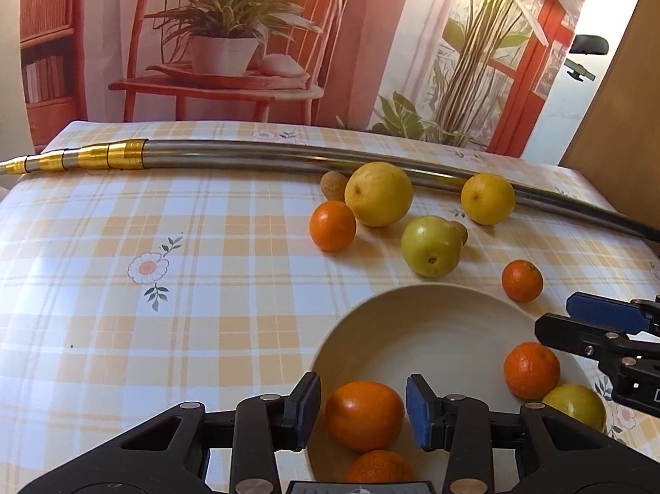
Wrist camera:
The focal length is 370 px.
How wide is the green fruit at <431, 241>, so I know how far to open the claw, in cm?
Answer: ~4.6 cm
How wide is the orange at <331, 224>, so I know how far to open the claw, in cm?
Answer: ~3.5 cm
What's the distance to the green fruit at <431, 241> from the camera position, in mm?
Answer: ~261 mm
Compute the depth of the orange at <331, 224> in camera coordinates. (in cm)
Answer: ~26.3 cm
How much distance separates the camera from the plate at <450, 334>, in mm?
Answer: ~244 mm
